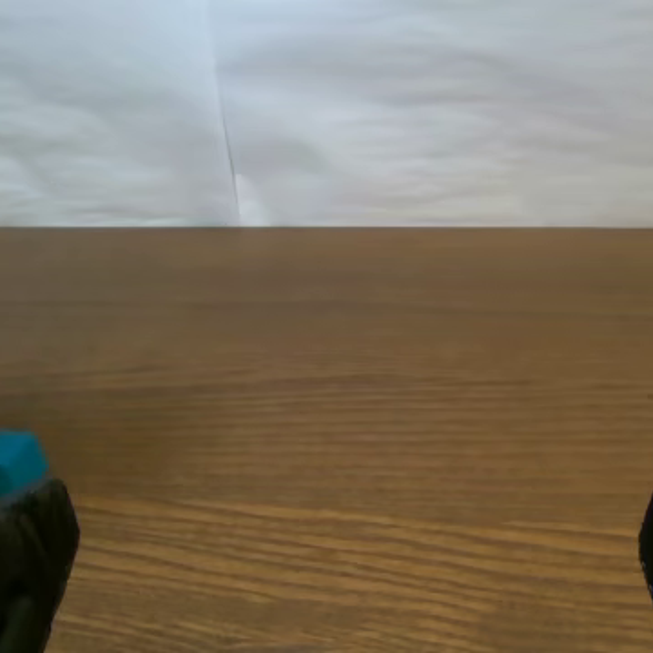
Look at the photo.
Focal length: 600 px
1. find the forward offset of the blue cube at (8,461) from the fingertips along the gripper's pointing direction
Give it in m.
0.181 m
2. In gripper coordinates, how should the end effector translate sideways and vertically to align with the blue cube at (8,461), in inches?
7.8 in to the left and 5.8 in down
